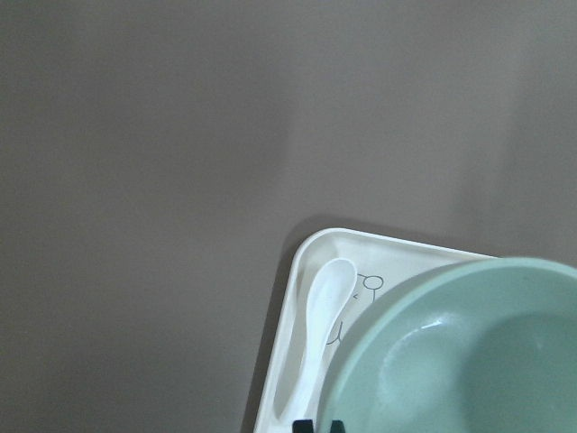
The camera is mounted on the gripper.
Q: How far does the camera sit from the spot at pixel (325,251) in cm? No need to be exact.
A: 33
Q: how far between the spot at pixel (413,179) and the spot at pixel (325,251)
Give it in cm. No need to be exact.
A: 10
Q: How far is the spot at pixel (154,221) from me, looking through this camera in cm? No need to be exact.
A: 29
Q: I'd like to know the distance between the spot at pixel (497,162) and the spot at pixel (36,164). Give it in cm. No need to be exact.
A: 37
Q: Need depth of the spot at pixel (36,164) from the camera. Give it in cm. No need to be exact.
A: 26
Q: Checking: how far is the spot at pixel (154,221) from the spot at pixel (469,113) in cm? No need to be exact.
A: 28
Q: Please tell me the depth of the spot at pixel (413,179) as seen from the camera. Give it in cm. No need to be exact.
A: 35
